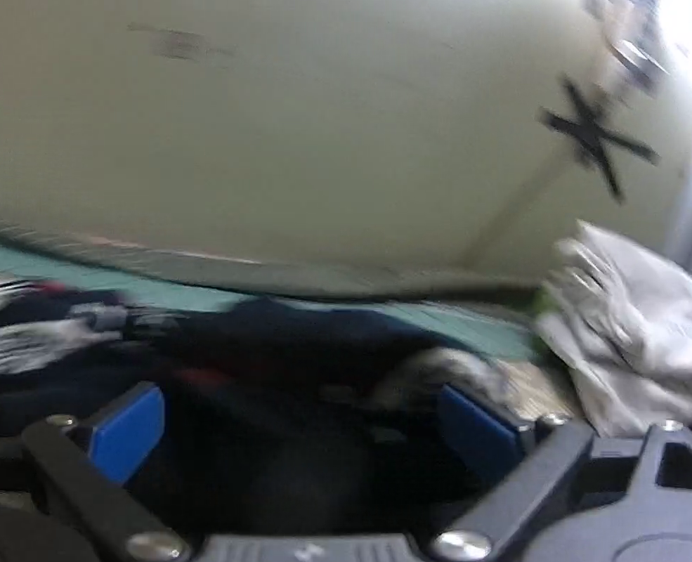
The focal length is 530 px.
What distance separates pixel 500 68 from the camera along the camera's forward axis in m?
0.54

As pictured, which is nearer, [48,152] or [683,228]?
[48,152]

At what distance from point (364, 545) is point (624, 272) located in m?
0.53

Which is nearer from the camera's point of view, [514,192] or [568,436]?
[568,436]

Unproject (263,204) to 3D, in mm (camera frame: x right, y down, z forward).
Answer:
(-84, -78, 526)

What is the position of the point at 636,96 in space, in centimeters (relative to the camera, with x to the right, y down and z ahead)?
(40.3, -24.6, 60.6)

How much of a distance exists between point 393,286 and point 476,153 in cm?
18.2

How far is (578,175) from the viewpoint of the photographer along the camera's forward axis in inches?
24.76

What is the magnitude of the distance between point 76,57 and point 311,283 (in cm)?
32.1

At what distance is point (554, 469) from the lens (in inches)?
3.17

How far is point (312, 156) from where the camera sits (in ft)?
1.71

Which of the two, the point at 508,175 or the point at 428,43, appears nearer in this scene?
the point at 428,43

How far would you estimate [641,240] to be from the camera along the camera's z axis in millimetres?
717

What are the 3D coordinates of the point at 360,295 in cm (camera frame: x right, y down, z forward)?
(1.4, 1.5, 53.6)

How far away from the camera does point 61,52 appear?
1.311 ft

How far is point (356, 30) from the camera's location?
1.563 ft

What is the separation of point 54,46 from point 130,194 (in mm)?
167

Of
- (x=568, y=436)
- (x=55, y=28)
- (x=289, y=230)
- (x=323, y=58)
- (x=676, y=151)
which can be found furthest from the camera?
(x=676, y=151)

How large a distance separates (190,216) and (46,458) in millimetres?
453

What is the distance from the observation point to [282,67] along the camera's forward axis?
1.549 ft

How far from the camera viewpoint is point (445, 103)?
537 mm

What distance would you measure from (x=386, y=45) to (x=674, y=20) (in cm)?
46.0

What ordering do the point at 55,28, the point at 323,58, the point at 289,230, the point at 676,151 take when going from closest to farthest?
1. the point at 55,28
2. the point at 323,58
3. the point at 289,230
4. the point at 676,151
